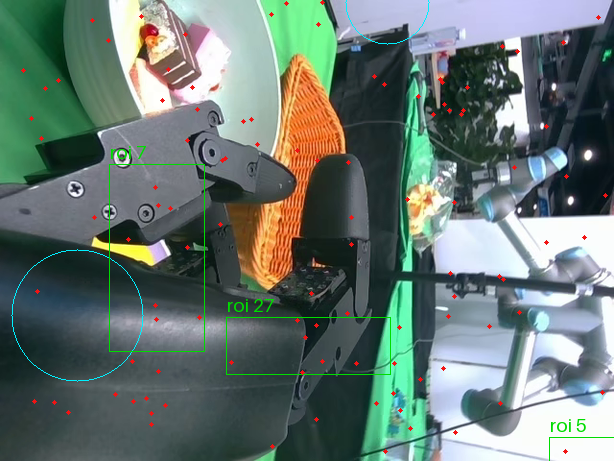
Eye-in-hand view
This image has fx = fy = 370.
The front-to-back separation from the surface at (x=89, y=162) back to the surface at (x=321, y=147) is fifty centimetres.
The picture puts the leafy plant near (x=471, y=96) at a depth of four hundred fifty-six centimetres.
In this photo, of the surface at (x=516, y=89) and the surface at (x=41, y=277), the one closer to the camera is the surface at (x=41, y=277).
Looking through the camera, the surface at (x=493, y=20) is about two hundred forty-seven centimetres away.
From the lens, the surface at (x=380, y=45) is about one hundred twenty-three centimetres away.
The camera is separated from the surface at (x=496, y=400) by one hundred twenty-nine centimetres.
